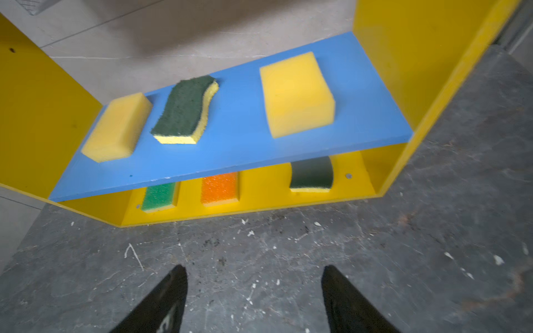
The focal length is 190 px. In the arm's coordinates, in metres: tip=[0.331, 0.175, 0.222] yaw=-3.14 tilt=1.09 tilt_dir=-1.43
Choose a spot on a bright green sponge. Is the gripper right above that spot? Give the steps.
Bright green sponge: pixel (161, 194)
Where the gripper would land: (292, 293)
Offset right in the image ≈ -0.236 m
Offset up in the image ≈ 0.159 m
Image right, in the arm's axes = (cos(yaw), sin(yaw)) = (cos(-3.14), sin(-3.14)) = (-1.000, -0.002)
Image up, in the arm's axes = (-sin(yaw), cos(yaw)) = (0.002, -1.000)
Move = offset right × image right + offset up × image up = -0.236 × (-1.000, -0.002) + 0.159 × (0.002, -1.000) = (0.236, -0.159) m
Goal = tip + move = (0.331, 0.175) + (0.236, -0.159) = (0.567, 0.016) m
Distance to move = √(0.236² + (-0.159)²) = 0.285 m
Lined up (within 0.02 m)? 0.285 ≥ 0.02, so no
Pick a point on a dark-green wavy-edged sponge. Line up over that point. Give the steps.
Dark-green wavy-edged sponge: pixel (180, 126)
Where the gripper would land: (292, 293)
Offset right in the image ≈ -0.111 m
Offset up in the image ≈ 0.171 m
Image right, in the arm's axes = (cos(yaw), sin(yaw)) = (cos(-3.14), sin(-3.14)) = (-1.000, -0.002)
Image up, in the arm's axes = (-sin(yaw), cos(yaw)) = (0.002, -1.000)
Move = offset right × image right + offset up × image up = -0.111 × (-1.000, -0.002) + 0.171 × (0.002, -1.000) = (0.111, -0.171) m
Goal = tip + move = (0.331, 0.175) + (0.111, -0.171) = (0.442, 0.004) m
Distance to move = √(0.111² + (-0.171)²) = 0.204 m
Already lined up (within 0.02 m)? 0.204 ≥ 0.02, so no
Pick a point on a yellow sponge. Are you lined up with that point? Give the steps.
Yellow sponge: pixel (113, 138)
Where the gripper would land: (292, 293)
Offset right in the image ≈ -0.218 m
Offset up in the image ≈ 0.175 m
Image right, in the arm's axes = (cos(yaw), sin(yaw)) = (cos(-3.14), sin(-3.14)) = (-1.000, -0.002)
Image up, in the arm's axes = (-sin(yaw), cos(yaw)) = (0.002, -1.000)
Move = offset right × image right + offset up × image up = -0.218 × (-1.000, -0.002) + 0.175 × (0.002, -1.000) = (0.218, -0.175) m
Goal = tip + move = (0.331, 0.175) + (0.218, -0.175) = (0.549, 0.000) m
Distance to move = √(0.218² + (-0.175)²) = 0.280 m
Lined up (within 0.02 m)? 0.280 ≥ 0.02, so no
